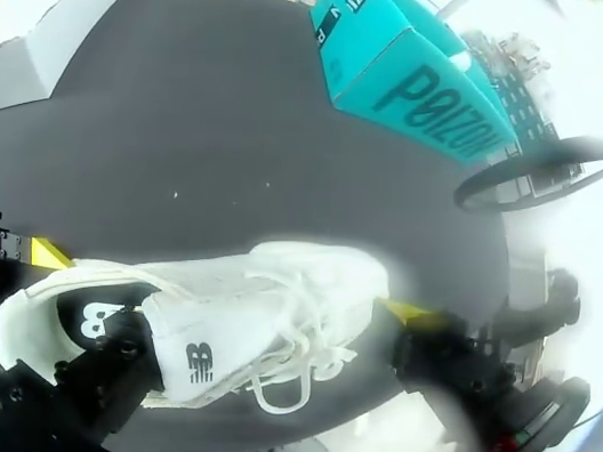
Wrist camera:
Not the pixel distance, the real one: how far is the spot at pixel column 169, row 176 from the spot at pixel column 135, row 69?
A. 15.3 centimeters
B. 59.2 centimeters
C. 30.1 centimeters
A
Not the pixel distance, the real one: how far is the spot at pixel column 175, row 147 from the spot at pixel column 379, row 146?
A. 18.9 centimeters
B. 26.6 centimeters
B
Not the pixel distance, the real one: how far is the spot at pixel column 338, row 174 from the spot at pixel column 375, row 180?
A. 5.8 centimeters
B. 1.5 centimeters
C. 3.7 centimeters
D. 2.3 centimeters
A
